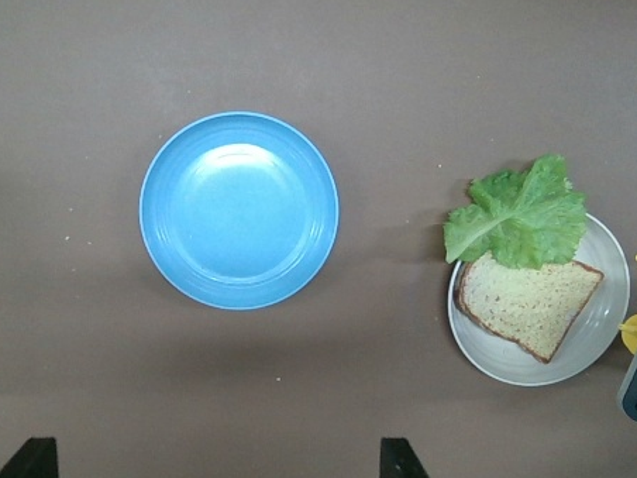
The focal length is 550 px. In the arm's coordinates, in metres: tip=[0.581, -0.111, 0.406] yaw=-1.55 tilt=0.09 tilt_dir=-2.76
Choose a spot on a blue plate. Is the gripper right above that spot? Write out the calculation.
Blue plate: at (240, 196)
Going straight down, the gripper lands at: (232, 233)
Gap right in the picture ≈ 0.010 m
Gap up in the picture ≈ 0.038 m
Picture right, in the arm's axes = (cos(yaw), sin(yaw)) = (cos(-1.55), sin(-1.55)) = (0.021, -1.000)
Picture up, in the arm's axes = (-sin(yaw), cos(yaw)) = (1.000, 0.021)
Move = gap right × picture right + gap up × picture up = 0.010 × (0.021, -1.000) + 0.038 × (1.000, 0.021) = (0.038, -0.009) m
New position = tip + move = (0.581, -0.111) + (0.038, -0.009) = (0.619, -0.120) m
Distance to move = √(0.038² + (-0.009)²) = 0.039 m
Lined up (within 0.02 m)? 0.039 ≥ 0.02, so no
